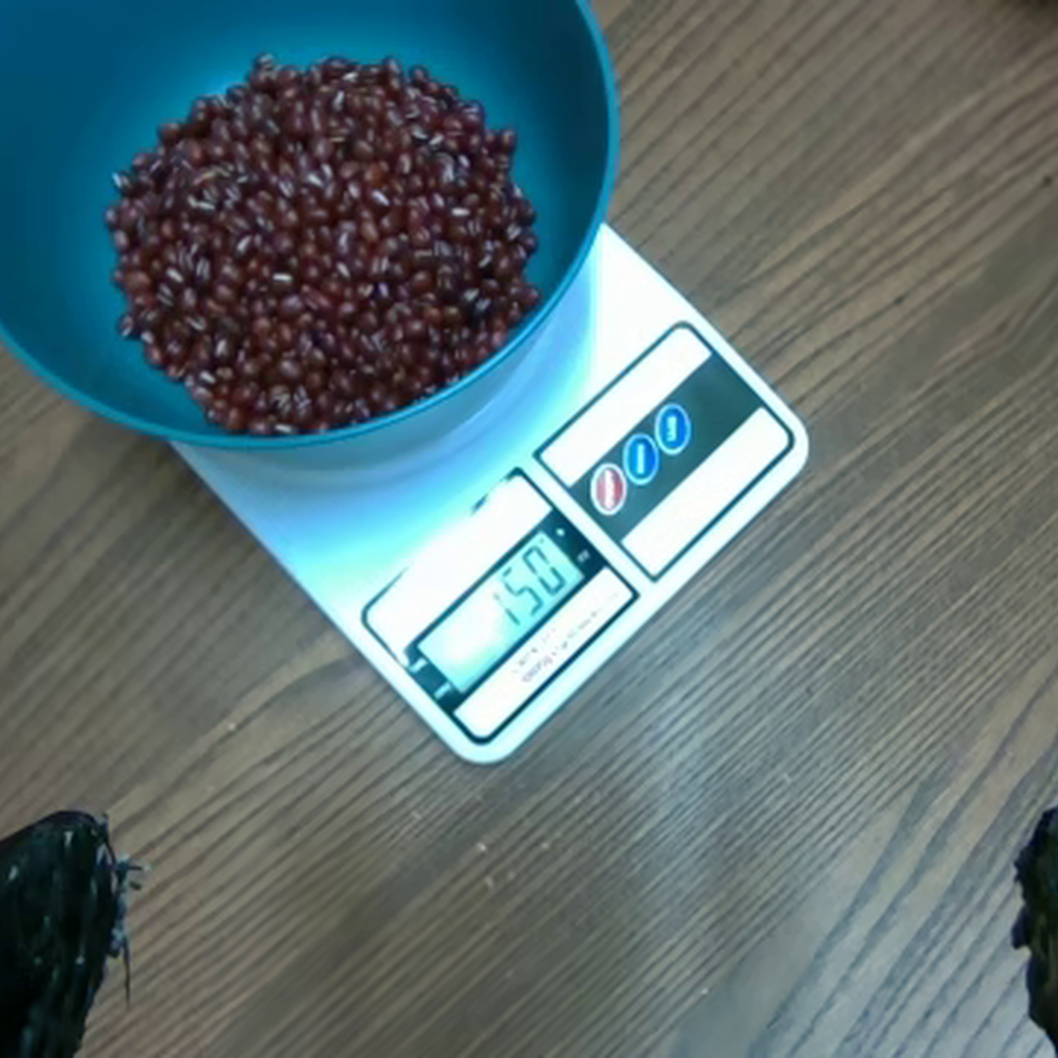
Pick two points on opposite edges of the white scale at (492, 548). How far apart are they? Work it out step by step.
Real size ≈ 15.2 cm
Edge pixels: (328, 616), (679, 295)
Size in pixels = √((679 - 328)² + (616 - 295)²) = 476 px
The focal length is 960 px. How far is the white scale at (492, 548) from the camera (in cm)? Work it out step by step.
Distance = focal length × real size / size in pixels = 960 × 15.2 / 476 = 30.7 cm
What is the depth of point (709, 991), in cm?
29.0
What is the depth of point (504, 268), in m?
0.287
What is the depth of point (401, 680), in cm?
28.9
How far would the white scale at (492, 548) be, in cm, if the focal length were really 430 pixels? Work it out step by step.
Distance = focal length × real size / size in pixels = 430 × 15.2 / 476 = 13.7 cm
